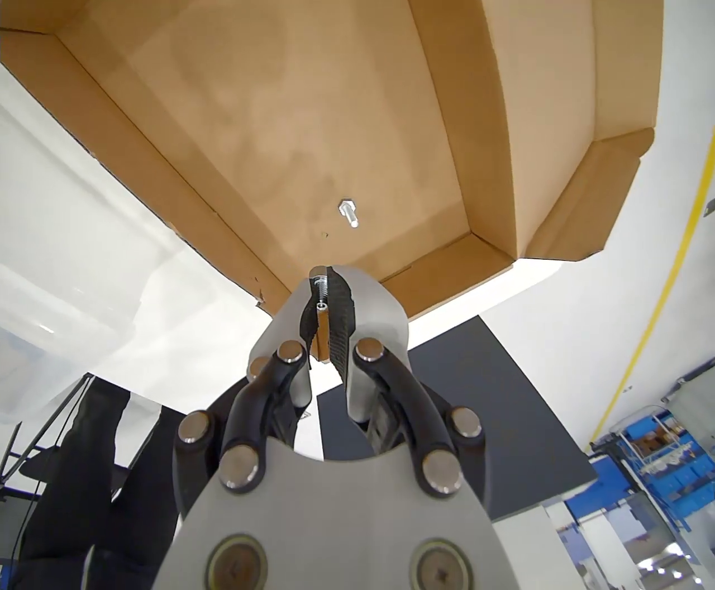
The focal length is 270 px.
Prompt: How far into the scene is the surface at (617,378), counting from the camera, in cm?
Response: The surface at (617,378) sits about 274.5 centimetres away.

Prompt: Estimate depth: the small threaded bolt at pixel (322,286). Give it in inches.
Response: 5.0 inches, roughly.

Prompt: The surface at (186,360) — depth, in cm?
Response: Approximately 34.1 centimetres.

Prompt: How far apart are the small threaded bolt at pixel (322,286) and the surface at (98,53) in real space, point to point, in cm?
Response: Roughly 20.6 centimetres.

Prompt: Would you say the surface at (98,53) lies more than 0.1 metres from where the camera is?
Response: yes

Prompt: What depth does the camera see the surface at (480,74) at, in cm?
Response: The camera is 15.7 centimetres from the surface at (480,74).

